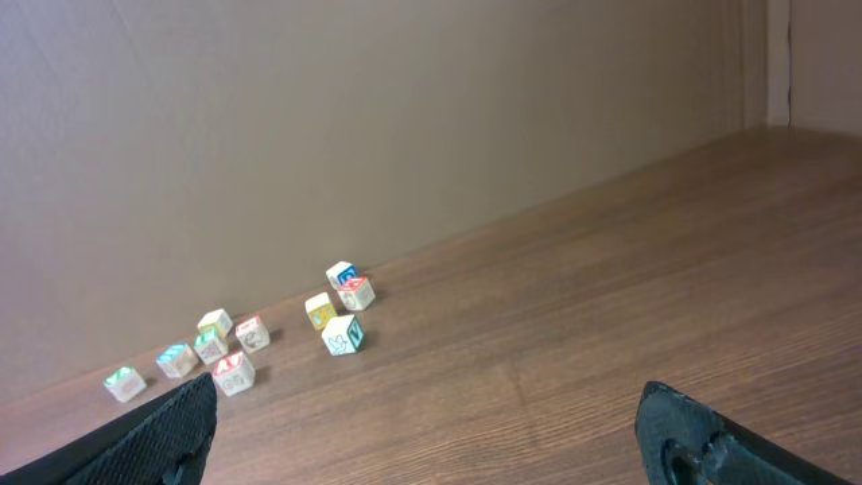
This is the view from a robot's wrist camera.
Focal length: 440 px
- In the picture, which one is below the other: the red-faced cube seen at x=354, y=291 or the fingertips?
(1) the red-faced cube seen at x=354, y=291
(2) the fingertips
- 2
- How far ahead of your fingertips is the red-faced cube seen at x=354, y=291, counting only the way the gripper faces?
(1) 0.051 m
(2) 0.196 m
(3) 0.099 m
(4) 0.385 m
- 4
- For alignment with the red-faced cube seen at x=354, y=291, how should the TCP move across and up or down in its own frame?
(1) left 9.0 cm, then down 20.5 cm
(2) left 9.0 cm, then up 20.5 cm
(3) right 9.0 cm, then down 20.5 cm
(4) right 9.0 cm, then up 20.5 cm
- 1
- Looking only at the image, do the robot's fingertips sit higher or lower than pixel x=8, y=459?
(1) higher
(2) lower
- 1
